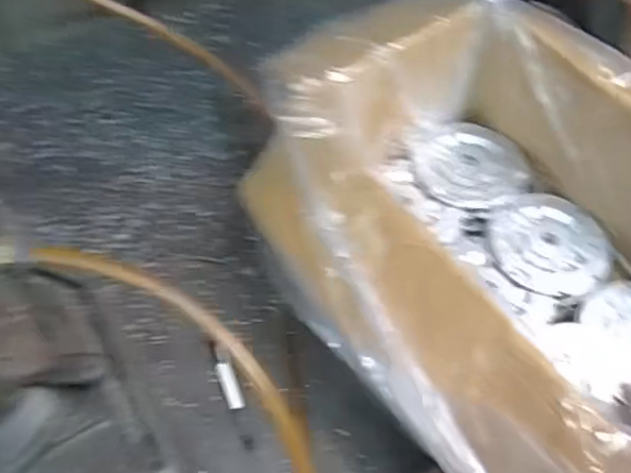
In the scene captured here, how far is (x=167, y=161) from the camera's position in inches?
33.83

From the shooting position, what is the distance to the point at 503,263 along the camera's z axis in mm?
654

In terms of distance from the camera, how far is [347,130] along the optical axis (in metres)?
0.621

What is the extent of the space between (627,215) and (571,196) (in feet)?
0.228

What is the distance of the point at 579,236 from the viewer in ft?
2.155

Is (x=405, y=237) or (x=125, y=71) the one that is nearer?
(x=405, y=237)

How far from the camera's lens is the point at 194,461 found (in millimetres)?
630

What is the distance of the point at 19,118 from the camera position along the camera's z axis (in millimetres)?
914

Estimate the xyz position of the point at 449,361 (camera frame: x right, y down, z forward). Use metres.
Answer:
(0.105, 0.098, 0.469)

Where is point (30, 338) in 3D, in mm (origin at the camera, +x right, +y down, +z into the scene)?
(-158, 59, 390)

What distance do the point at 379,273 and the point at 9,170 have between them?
0.540m

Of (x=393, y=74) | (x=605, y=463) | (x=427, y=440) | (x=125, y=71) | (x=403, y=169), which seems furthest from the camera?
(x=125, y=71)

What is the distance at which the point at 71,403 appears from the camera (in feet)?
1.961

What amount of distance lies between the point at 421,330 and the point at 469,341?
0.134 ft

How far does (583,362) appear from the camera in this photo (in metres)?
0.569

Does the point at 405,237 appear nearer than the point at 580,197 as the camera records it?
Yes

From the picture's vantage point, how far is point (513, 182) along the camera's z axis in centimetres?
70.4

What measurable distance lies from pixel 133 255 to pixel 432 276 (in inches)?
16.92

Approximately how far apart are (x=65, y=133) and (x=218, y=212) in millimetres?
235

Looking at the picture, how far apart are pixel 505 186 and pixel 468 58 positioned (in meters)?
0.153

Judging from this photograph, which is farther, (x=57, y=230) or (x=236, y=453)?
(x=57, y=230)

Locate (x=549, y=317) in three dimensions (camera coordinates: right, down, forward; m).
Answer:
(0.247, 0.085, 0.619)

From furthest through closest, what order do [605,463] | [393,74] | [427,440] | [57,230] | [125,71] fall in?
[125,71] > [57,230] > [393,74] > [427,440] > [605,463]
